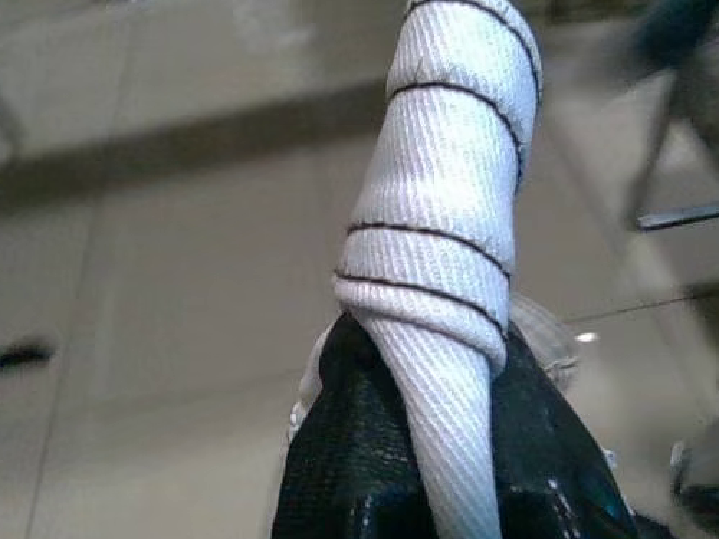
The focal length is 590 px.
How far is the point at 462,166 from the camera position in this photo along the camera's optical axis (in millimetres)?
69

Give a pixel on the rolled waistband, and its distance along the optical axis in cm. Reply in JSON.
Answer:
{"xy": [443, 262], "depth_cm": 6.4}

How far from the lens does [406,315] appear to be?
0.06 m

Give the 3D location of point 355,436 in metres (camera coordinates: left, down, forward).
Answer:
(0.000, 0.017, 0.058)

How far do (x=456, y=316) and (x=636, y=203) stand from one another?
1.18 metres

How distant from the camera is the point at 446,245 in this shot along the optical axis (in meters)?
0.07

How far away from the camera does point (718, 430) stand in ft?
1.69

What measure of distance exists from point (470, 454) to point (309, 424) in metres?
0.02

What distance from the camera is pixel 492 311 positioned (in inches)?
2.54

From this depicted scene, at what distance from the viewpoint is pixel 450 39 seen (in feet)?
0.24

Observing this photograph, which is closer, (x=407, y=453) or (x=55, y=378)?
(x=407, y=453)

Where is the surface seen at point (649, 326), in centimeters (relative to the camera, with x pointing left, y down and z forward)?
(-50.3, 10.0, 99.4)

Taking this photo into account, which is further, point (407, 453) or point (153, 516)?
point (153, 516)

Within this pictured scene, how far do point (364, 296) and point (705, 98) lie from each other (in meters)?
0.93

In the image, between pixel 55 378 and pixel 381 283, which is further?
pixel 55 378

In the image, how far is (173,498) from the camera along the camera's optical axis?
0.91 metres

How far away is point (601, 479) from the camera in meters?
0.06
